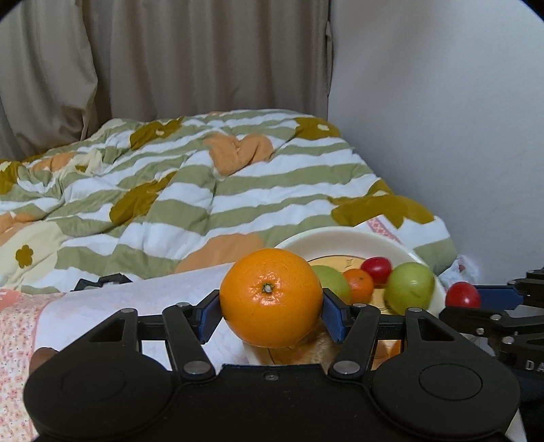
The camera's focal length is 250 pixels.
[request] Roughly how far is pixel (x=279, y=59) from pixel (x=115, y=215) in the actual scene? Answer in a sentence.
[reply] The distance of pixel (x=279, y=59) from pixel (x=115, y=215) is about 41.9 in.
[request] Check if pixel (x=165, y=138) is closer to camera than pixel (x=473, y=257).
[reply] No
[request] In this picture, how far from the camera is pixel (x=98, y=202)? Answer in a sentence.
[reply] Pixel (x=98, y=202) is at a depth of 23.2 in.
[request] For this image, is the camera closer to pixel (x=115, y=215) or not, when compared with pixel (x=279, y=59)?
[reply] Yes
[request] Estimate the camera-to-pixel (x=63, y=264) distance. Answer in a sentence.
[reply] In camera coordinates, pixel (x=63, y=264) has a depth of 18.0 in.
